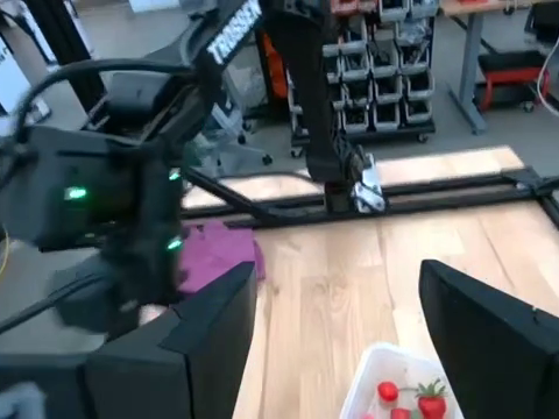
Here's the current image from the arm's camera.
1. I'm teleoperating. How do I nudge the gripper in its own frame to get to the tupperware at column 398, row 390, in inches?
4 in right, 13 in down and 11 in forward
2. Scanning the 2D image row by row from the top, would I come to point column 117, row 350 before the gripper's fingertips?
no
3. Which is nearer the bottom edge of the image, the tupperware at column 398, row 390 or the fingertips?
the tupperware at column 398, row 390
